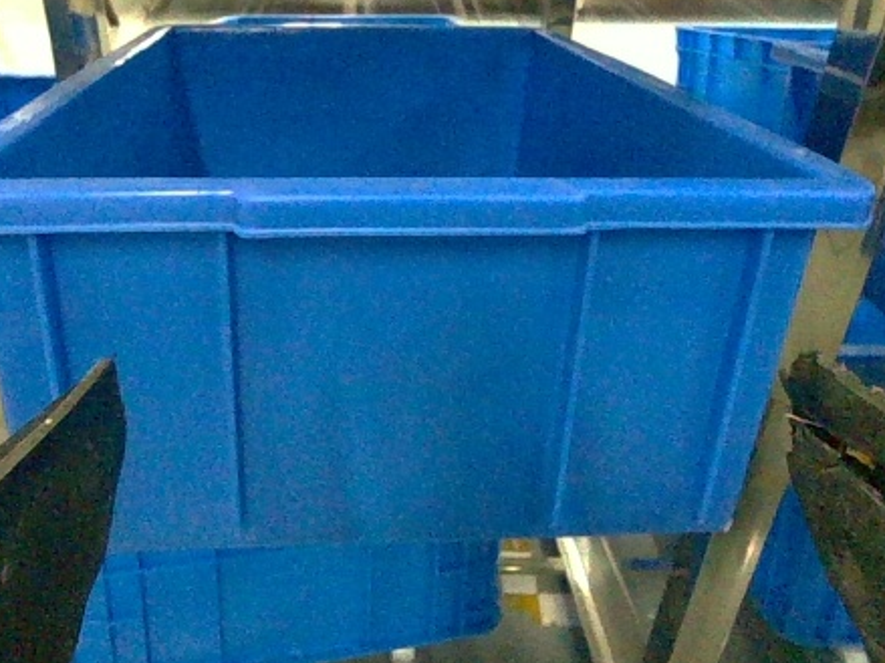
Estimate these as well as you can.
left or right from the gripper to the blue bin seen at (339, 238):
Left
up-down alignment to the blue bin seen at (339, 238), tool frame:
8 centimeters down
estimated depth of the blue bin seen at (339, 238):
29 centimeters
